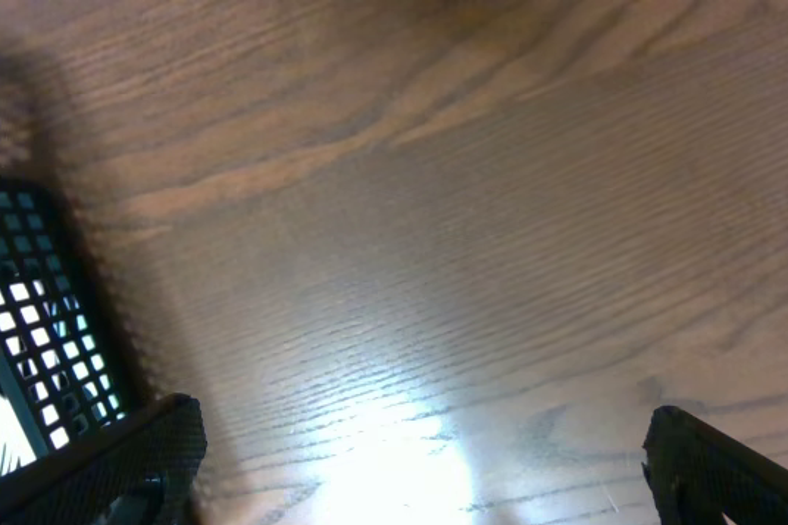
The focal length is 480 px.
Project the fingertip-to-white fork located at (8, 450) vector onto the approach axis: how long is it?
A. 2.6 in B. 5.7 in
B
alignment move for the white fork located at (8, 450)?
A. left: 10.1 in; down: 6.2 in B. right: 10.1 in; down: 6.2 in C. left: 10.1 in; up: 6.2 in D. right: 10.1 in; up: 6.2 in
A
